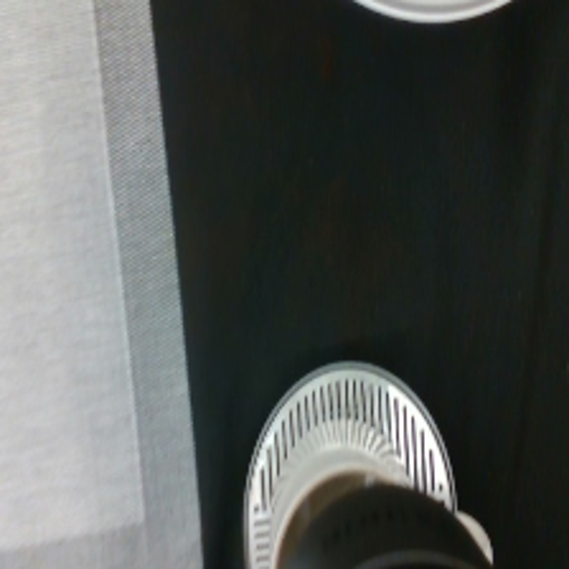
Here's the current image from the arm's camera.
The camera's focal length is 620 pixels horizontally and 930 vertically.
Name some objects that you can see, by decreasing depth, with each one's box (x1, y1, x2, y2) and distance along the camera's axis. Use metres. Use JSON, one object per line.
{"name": "white cloth placemat", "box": [0, 0, 201, 569], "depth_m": 0.469}
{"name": "white slotted saucer", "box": [244, 363, 457, 569], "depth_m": 0.436}

